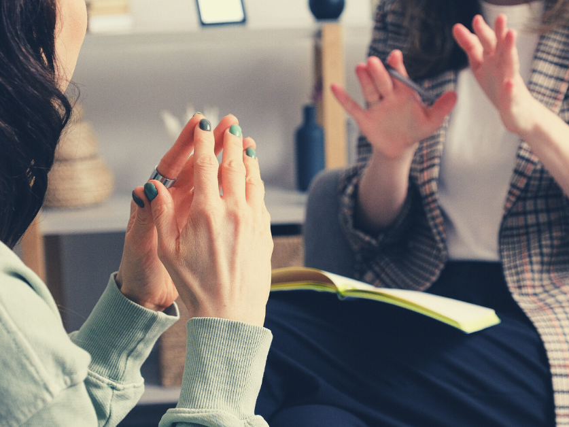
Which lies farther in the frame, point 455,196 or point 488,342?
point 455,196

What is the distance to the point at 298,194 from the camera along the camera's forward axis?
1765mm

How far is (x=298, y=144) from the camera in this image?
170 cm

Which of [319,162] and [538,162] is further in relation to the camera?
[319,162]

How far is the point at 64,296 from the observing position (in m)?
1.94

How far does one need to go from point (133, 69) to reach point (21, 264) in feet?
5.18

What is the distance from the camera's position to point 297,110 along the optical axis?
6.30 feet

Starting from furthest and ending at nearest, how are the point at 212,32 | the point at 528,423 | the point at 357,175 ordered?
the point at 212,32 → the point at 357,175 → the point at 528,423

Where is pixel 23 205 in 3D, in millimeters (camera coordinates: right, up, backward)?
(-233, 8, -541)

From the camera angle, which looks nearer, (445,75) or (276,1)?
(445,75)

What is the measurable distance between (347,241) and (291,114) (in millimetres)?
905

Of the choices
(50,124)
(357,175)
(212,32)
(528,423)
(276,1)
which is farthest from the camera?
(276,1)

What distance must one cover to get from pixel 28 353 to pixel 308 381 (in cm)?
46

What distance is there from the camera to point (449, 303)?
80 centimetres

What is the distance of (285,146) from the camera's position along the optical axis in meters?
1.94

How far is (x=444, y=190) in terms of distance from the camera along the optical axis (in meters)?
1.02

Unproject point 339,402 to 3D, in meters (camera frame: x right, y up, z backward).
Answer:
(0.07, -0.24, -0.75)

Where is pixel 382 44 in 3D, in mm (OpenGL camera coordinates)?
(187, 322, -1128)

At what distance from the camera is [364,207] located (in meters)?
1.06

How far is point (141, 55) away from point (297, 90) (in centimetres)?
50

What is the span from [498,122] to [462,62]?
0.14m

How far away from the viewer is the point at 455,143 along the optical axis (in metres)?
1.02

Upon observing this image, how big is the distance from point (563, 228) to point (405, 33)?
0.47 meters
